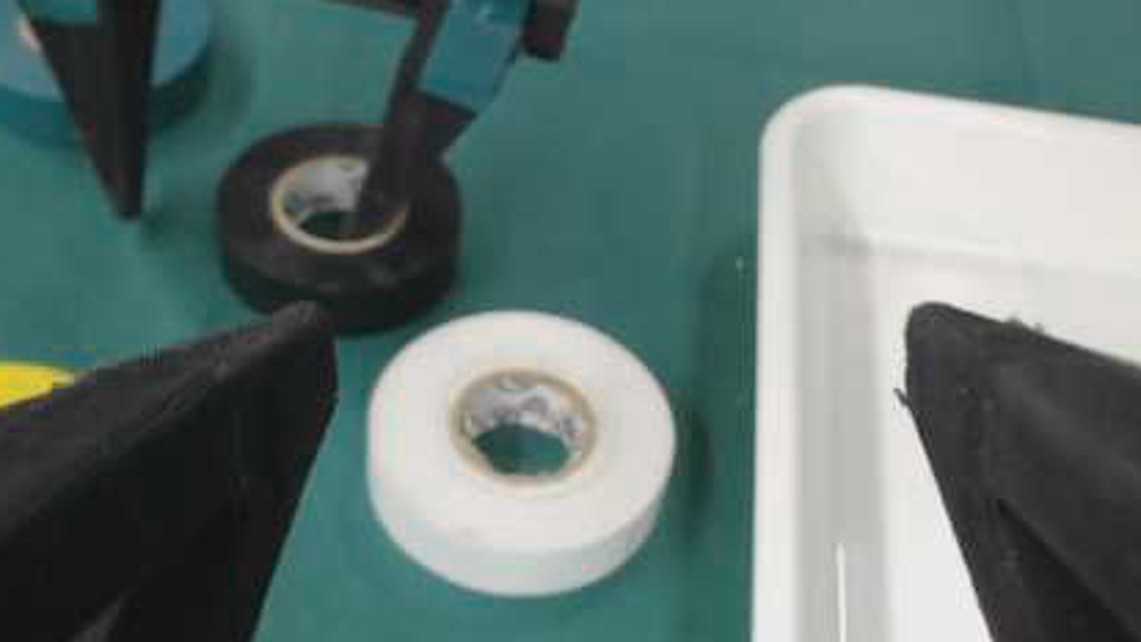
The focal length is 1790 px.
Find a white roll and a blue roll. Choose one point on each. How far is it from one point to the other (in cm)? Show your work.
White roll: pixel (508, 533), depth ~ 42.0 cm
Blue roll: pixel (12, 78), depth ~ 50.3 cm
Difference across the image ~ 18.8 cm
Depth difference = 50.3 - 42.0 = 8.3 cm
Total distance = sqrt(difference across the image**2 + depth difference**2) = sqrt(18.8**2 + 8.3**2) = 20.6 cm
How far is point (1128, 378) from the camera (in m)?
0.122
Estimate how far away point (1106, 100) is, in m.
0.602
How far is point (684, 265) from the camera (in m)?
0.515
